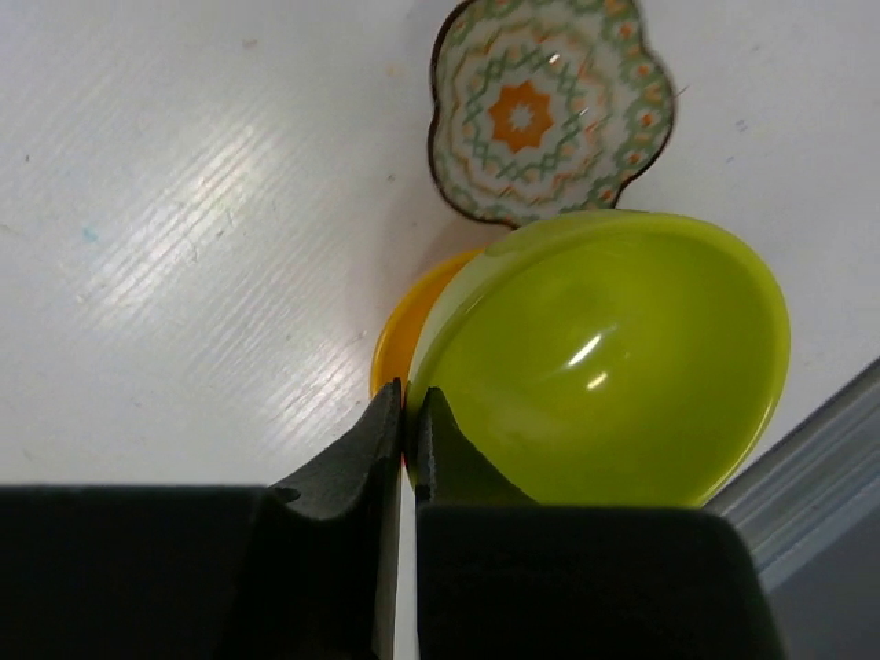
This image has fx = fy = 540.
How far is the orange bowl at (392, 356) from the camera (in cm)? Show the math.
True size ≈ 6.1 cm
Edge pixels: (371, 395), (450, 258)
Size in the image = √((450 − 371)² + (395 − 258)²) = 158 px
Depth = focal length × true size ÷ size in the image = 540 × 6.1 ÷ 158 = 20.8 cm
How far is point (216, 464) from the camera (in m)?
0.271
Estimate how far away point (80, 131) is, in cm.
21.0
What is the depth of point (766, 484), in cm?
34.2
